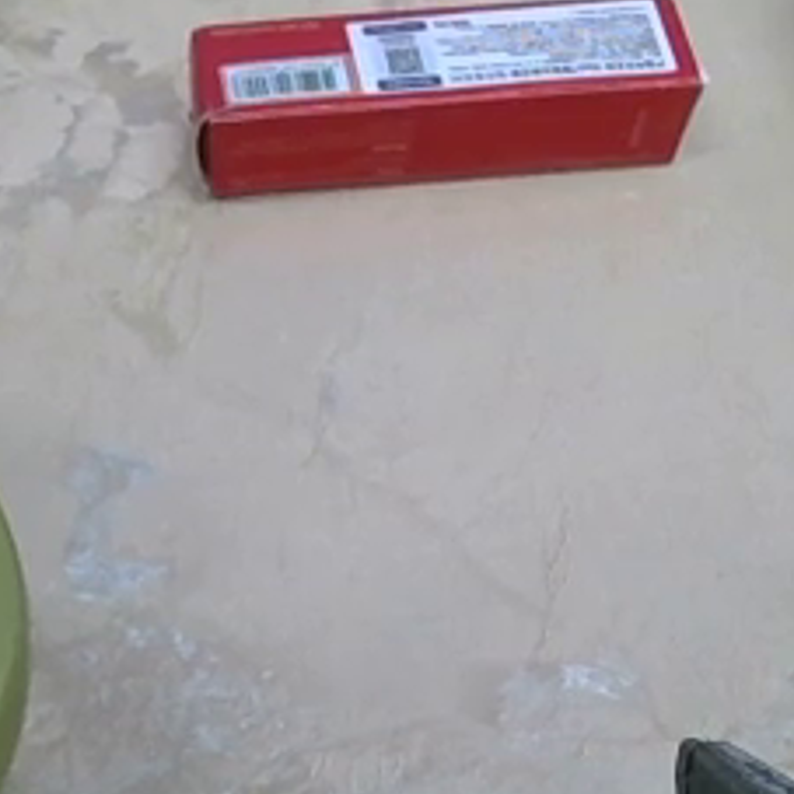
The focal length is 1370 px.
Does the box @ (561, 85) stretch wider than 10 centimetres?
No.

